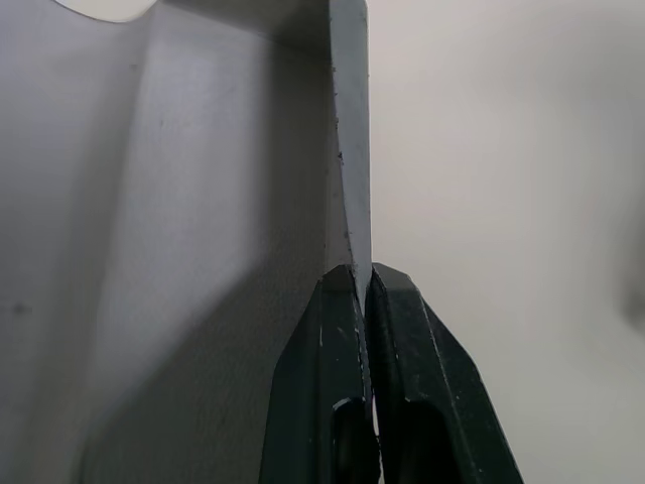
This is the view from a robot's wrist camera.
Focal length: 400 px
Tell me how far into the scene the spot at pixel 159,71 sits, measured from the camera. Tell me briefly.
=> The spot at pixel 159,71 has a depth from the camera of 4.9 inches.
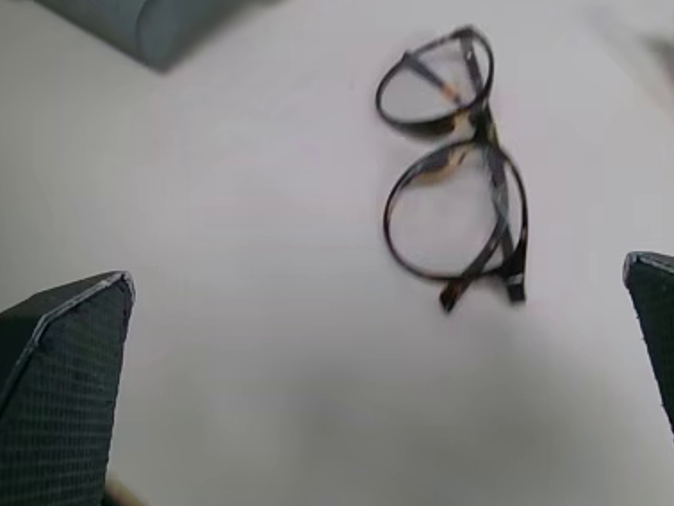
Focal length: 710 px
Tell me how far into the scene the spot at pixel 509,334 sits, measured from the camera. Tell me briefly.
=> The spot at pixel 509,334 has a depth from the camera of 8.8 inches.
